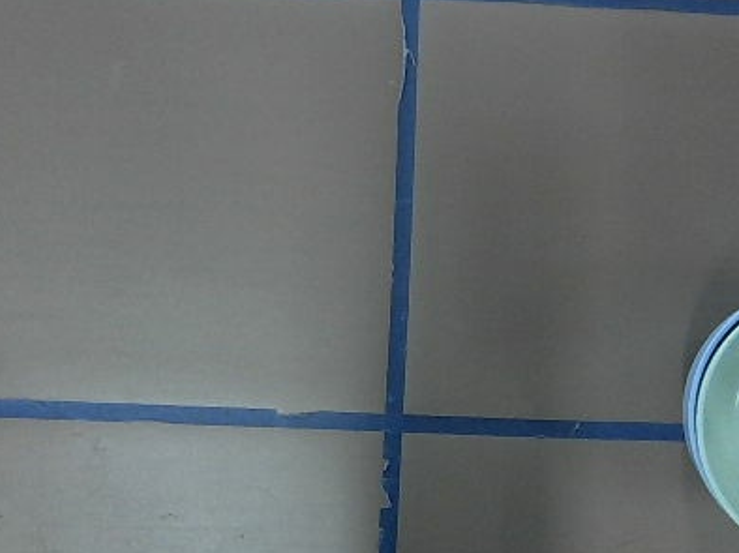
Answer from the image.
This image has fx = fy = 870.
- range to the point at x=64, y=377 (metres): 0.477
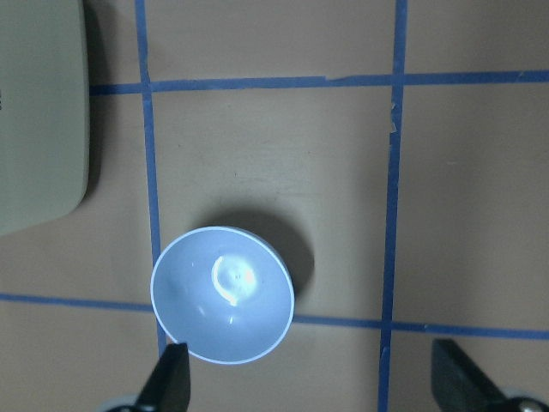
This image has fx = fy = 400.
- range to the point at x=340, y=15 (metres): 0.353
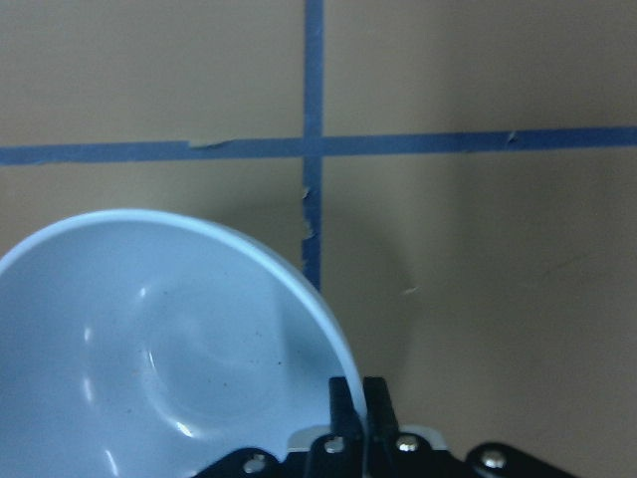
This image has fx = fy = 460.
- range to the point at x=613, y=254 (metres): 0.243
